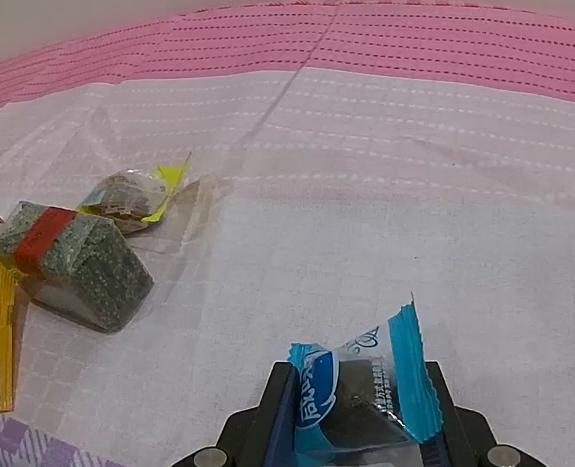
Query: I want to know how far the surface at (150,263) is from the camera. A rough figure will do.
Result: ~17 centimetres
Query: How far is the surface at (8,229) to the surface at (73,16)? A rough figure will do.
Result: ~41 centimetres
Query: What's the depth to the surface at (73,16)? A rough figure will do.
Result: ~43 centimetres
